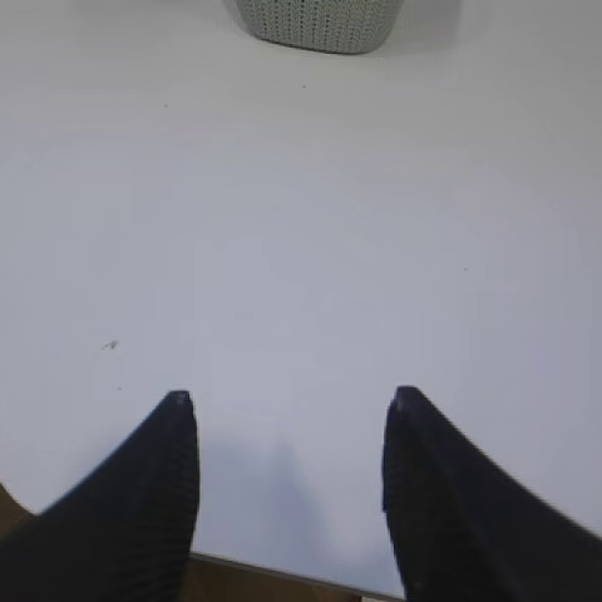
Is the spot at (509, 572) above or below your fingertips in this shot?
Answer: The spot at (509, 572) appears below the fingertips in the shot.
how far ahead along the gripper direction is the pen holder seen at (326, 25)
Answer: Roughly 0.423 m.
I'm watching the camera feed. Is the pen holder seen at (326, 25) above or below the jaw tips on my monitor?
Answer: In the camera image, the pen holder seen at (326, 25) is above the jaw tips.
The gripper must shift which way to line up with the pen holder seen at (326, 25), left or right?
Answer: I'd say right.
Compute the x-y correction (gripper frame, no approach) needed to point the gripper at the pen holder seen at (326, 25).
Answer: Move 0.038 m to the right and 0.051 m up.
